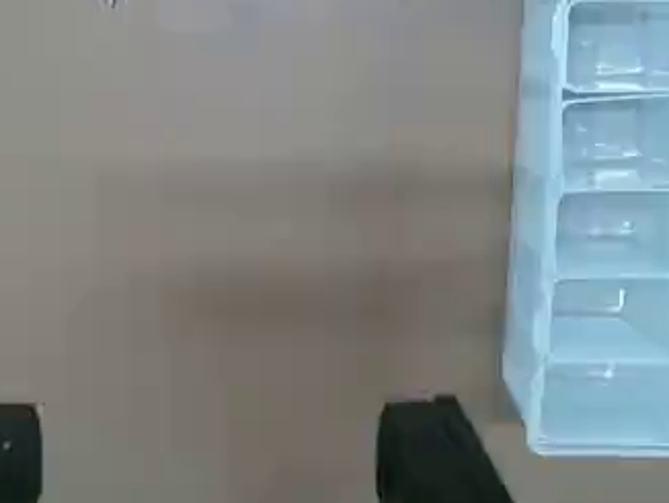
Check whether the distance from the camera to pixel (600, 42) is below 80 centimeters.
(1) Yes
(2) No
1

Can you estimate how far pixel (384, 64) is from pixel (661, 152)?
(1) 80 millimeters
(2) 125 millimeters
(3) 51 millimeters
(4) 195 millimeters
4

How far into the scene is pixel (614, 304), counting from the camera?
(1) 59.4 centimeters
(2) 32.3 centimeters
1

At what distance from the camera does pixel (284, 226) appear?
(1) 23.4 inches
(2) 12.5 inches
1

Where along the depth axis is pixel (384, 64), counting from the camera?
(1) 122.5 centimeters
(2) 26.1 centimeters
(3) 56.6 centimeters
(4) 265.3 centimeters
3

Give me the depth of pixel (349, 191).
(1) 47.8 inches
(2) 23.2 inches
2

